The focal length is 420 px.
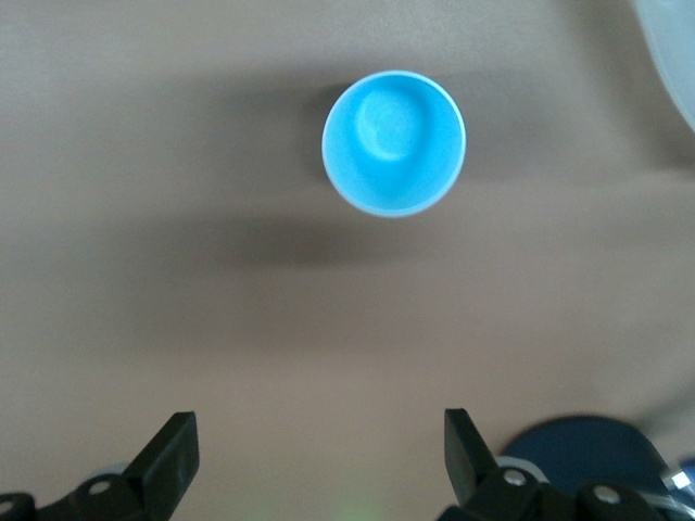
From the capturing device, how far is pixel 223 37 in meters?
0.278

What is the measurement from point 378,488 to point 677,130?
0.435 metres

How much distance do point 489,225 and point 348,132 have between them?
0.425 feet

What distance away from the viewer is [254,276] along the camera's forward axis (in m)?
0.360

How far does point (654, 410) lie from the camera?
39.0cm

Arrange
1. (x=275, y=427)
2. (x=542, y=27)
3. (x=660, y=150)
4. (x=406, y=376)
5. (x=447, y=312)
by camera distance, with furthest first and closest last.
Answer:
1. (x=275, y=427)
2. (x=406, y=376)
3. (x=447, y=312)
4. (x=660, y=150)
5. (x=542, y=27)

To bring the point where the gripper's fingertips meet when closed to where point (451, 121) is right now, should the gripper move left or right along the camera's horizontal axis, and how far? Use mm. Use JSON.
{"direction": "right", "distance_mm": 71}

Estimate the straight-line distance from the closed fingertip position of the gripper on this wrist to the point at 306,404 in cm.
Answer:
27.2

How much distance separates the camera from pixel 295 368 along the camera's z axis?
402mm

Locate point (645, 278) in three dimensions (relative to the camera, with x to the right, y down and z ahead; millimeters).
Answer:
(234, 13, 330)

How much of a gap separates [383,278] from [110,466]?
1.348ft

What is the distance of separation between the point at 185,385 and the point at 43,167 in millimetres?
234

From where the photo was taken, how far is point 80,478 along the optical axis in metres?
0.504

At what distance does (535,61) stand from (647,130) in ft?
0.301

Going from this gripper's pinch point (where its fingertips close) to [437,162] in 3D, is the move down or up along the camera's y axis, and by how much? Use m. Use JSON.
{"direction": "up", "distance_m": 0.123}

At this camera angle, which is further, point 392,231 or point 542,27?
point 392,231

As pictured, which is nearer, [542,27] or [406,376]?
[542,27]

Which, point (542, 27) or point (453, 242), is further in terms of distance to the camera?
point (453, 242)

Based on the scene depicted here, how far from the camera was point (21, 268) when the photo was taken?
375mm

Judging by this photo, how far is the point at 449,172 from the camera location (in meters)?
0.242

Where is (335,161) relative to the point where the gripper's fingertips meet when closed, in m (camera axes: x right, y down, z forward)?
(0.002, -0.121, 0.091)

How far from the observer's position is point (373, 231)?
333 millimetres

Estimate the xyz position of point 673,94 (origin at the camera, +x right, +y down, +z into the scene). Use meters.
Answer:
(0.204, -0.106, 0.263)

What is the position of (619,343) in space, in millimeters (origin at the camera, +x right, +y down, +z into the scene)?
(233, 70, 360)

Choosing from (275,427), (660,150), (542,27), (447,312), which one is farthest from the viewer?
(275,427)

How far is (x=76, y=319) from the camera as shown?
397 mm

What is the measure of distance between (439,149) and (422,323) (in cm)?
16.1
